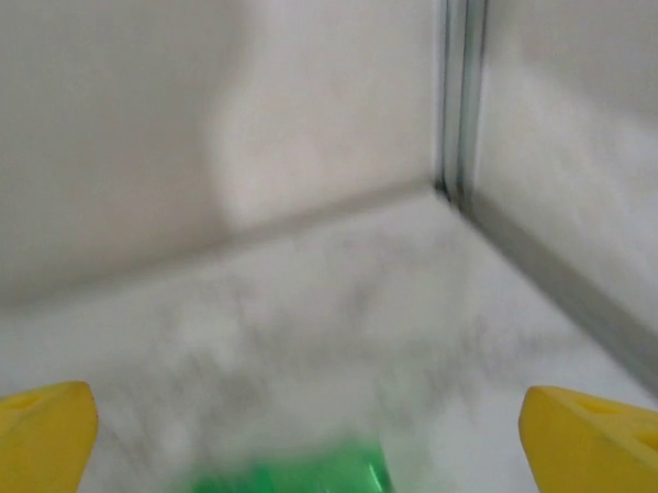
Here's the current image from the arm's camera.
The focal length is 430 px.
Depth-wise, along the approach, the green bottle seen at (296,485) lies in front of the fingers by 10.8 cm.
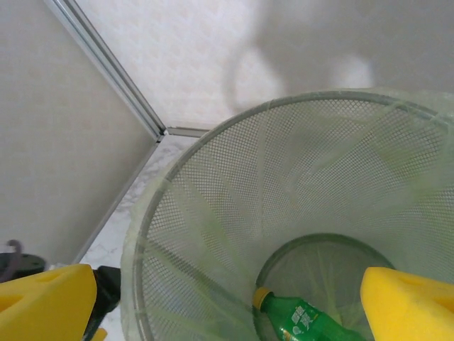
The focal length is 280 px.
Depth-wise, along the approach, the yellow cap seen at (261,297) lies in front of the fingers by 22.3 cm.
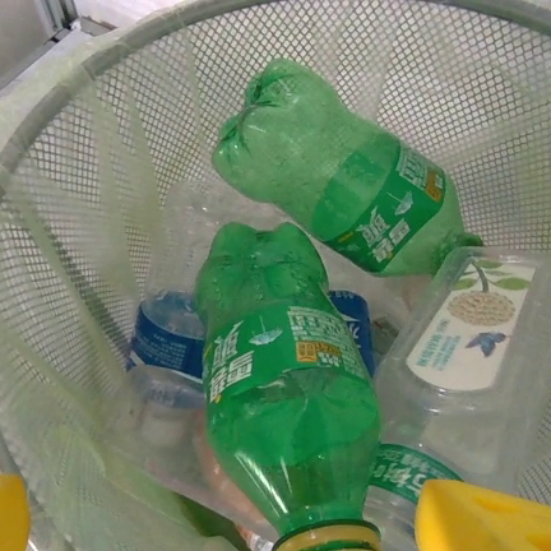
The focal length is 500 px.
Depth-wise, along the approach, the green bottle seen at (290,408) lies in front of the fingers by 6.0 cm.
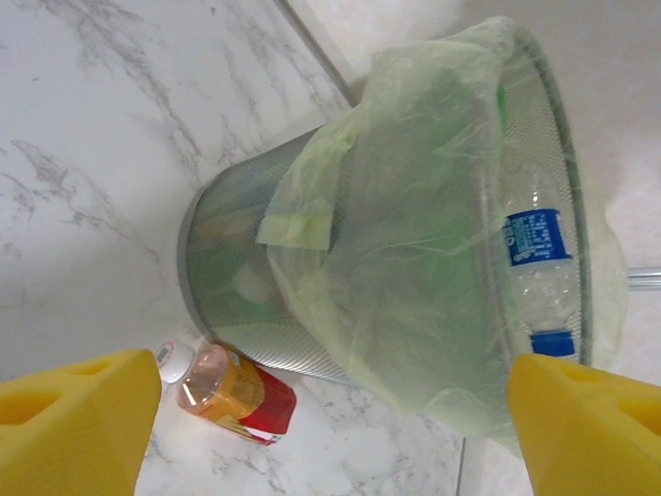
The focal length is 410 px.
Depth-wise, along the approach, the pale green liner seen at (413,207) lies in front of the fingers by 9.3 cm.
